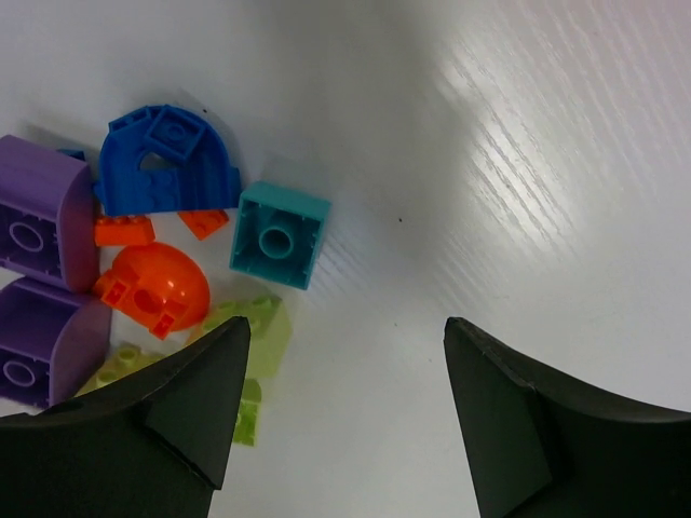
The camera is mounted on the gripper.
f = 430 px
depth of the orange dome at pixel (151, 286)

185 millimeters

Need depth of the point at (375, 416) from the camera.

222 millimeters

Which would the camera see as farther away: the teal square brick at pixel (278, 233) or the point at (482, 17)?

The teal square brick at pixel (278, 233)

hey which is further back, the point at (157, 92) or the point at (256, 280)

The point at (256, 280)

